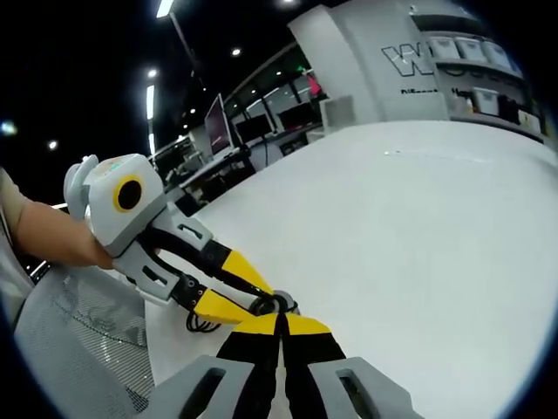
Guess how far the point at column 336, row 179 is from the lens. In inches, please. 13.9
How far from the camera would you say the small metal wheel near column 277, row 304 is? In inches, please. 5.4
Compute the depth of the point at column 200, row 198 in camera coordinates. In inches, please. 122.5
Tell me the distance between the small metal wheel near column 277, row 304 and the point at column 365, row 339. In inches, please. 2.9
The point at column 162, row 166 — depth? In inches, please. 103.9
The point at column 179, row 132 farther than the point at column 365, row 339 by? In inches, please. 139.7
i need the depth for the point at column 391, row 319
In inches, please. 4.2
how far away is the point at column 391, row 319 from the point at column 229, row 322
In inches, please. 4.8
